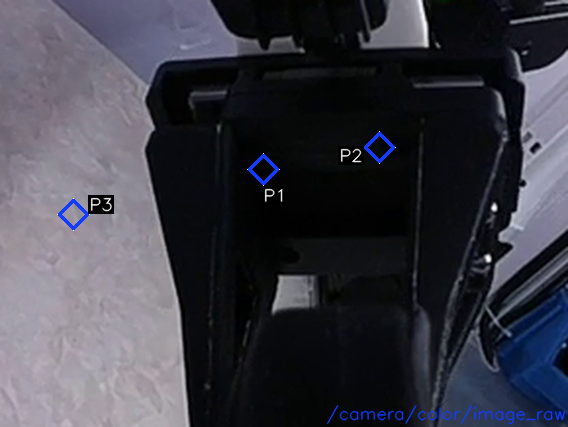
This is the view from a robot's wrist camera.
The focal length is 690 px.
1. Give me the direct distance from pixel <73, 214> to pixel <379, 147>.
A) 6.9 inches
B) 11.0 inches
B
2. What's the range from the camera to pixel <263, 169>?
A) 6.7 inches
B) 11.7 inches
A
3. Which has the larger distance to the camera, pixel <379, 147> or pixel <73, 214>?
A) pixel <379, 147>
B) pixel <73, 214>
B
